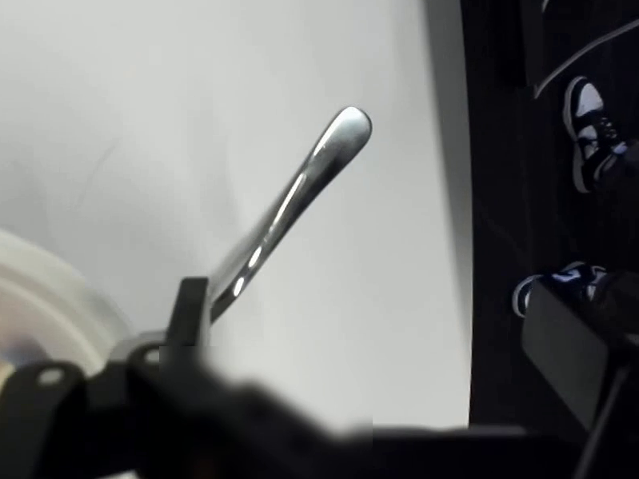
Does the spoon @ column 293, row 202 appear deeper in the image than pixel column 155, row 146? yes
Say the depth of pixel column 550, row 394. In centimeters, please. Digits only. 167.5
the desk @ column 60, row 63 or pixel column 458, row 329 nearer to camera desk @ column 60, row 63
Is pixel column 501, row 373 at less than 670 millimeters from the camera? no
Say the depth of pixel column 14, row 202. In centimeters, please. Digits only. 18.5
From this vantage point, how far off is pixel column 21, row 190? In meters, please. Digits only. 0.185
